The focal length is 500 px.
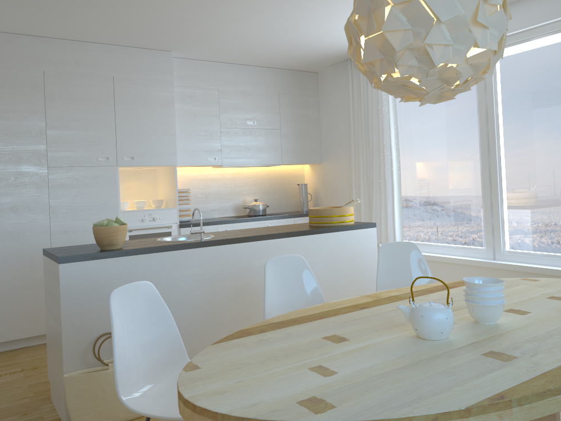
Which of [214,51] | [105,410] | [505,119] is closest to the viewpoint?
[105,410]

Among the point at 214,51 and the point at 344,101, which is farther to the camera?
the point at 344,101

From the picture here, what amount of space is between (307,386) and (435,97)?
1.20 m

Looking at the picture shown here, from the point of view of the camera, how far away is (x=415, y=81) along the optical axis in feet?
6.17

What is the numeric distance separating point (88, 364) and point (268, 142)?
3.54m

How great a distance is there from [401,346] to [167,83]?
4015 mm

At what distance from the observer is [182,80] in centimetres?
528

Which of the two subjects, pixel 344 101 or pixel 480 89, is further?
pixel 344 101

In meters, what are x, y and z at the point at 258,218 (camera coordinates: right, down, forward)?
(-0.25, 0.09, 5.58)

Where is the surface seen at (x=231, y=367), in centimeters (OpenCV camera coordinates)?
(-15, 49, 159)

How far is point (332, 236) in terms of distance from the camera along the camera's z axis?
3855 mm

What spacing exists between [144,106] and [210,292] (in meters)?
2.36

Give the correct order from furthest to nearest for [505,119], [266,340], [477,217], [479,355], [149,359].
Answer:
[477,217]
[505,119]
[149,359]
[266,340]
[479,355]

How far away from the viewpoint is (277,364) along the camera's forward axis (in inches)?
62.7

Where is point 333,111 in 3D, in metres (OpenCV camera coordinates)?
(0.65, -1.20, 6.04)

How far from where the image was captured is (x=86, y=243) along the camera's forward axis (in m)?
4.59

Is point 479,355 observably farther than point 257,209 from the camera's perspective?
No

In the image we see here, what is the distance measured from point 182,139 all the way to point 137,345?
3.46 metres

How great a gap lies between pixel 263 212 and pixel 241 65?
172cm

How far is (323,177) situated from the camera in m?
6.30

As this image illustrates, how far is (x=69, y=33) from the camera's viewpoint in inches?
169

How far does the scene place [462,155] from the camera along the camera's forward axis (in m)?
4.66

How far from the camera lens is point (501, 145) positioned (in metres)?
4.32
